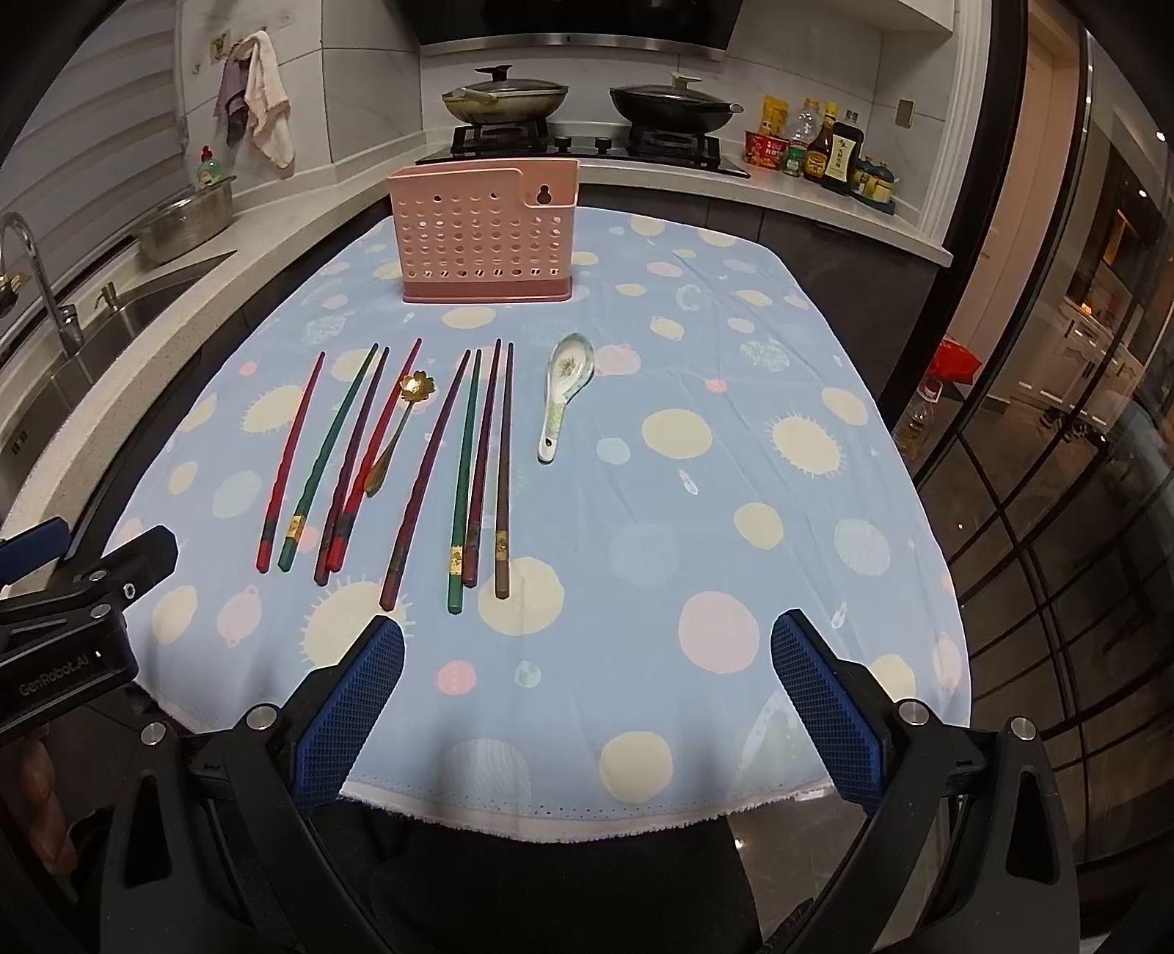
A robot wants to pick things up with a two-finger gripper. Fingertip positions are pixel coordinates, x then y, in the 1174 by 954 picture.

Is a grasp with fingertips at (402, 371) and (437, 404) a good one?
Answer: Yes

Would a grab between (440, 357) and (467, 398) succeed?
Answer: No

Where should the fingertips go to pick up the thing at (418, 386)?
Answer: [[409, 365], [426, 411]]

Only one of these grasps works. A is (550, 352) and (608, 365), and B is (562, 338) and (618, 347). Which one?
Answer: A

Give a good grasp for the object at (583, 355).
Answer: [[534, 356], [581, 389]]

